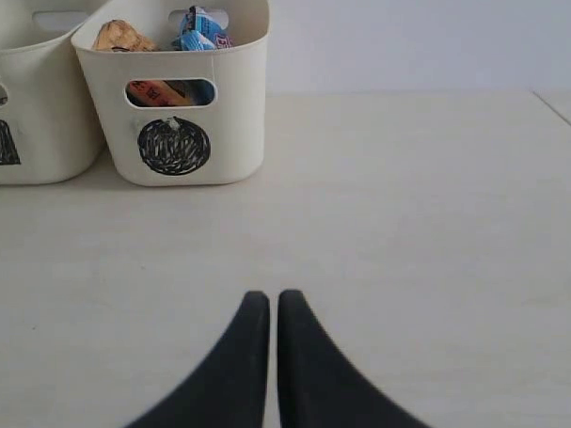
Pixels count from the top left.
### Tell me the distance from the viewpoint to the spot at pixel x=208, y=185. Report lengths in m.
0.479 meters

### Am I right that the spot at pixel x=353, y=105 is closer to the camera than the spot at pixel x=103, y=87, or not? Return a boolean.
False

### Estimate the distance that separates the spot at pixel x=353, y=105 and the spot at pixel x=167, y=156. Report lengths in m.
0.295 meters

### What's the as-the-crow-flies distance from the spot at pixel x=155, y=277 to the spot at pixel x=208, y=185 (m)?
0.135 meters

